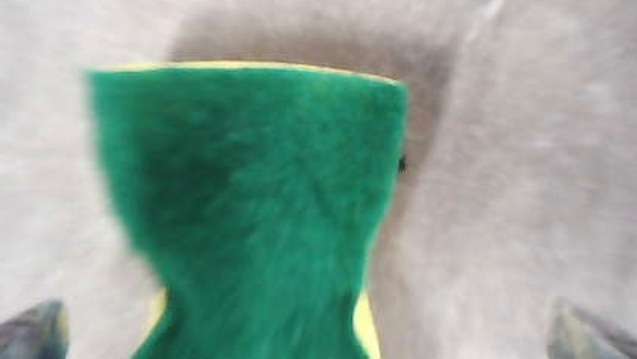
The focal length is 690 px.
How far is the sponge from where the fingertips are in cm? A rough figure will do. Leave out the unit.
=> 3
